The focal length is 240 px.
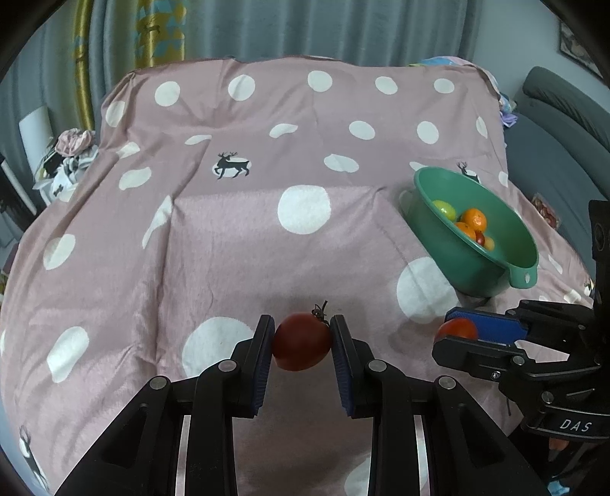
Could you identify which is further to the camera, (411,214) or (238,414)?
(411,214)

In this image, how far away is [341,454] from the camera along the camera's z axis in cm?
12.4

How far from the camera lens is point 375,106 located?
0.512 metres

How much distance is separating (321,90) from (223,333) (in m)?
0.594

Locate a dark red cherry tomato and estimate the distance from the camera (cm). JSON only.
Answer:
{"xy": [300, 345], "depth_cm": 10.3}

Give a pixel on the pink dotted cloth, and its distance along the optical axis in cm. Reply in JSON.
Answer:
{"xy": [237, 237], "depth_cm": 26.0}

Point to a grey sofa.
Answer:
[560, 125]

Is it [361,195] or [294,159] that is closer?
[361,195]

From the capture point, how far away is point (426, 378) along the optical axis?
0.520 ft

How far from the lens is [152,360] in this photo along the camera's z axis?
143mm

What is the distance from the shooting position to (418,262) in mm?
224

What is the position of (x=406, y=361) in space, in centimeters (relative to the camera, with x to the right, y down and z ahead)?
(8.9, 8.6, 17.5)

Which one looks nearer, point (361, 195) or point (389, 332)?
point (389, 332)

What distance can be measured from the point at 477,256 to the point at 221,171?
0.378 metres

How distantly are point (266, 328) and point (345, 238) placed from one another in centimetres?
18.3

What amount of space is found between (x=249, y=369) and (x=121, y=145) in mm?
619

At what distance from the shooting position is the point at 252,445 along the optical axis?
125mm

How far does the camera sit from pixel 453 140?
19.64 inches

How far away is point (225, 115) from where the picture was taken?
46.7 centimetres

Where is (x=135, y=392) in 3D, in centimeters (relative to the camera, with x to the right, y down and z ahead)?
(-11.7, 9.2, 11.4)
